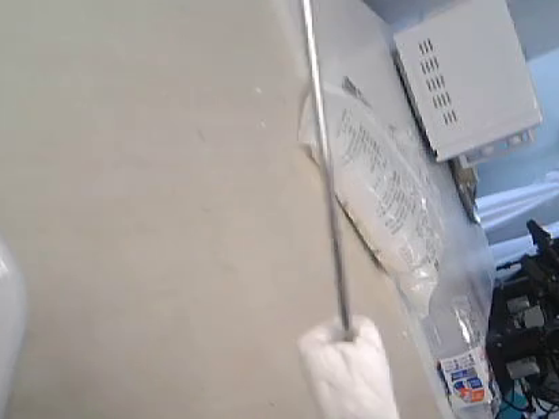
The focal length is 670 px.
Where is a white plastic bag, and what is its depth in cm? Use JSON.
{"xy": [386, 193], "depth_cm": 72.0}
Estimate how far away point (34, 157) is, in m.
0.30
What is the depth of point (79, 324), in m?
0.29
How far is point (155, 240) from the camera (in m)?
0.37
